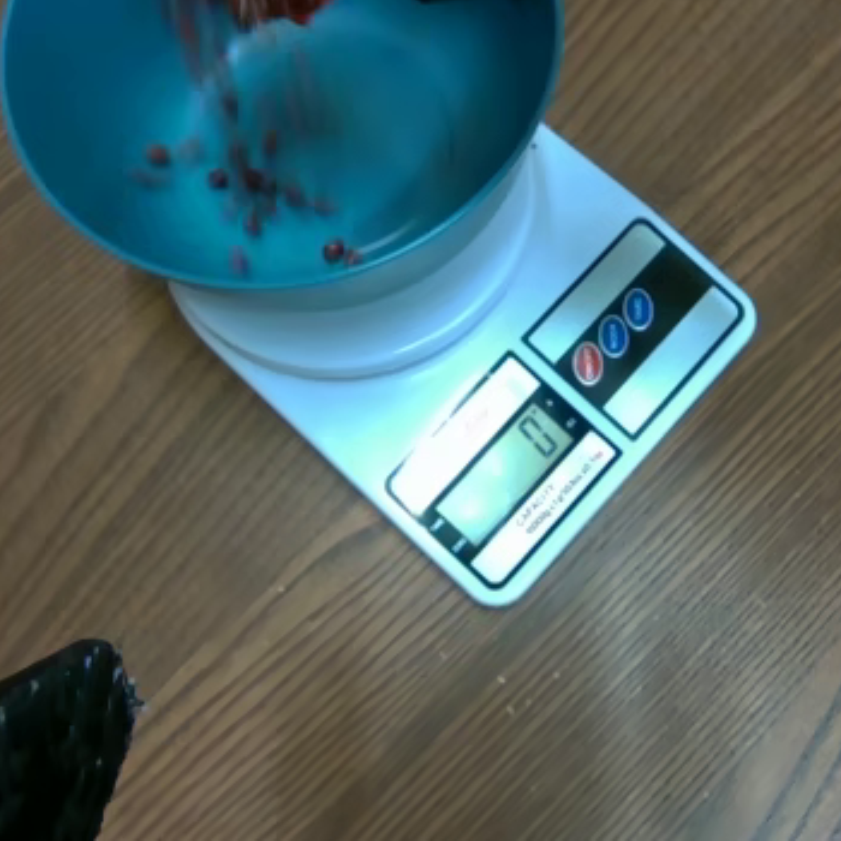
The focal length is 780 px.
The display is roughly 21 mm across.
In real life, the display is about 51 mm long.
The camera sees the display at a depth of 280 mm.
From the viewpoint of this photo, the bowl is 290 mm away.
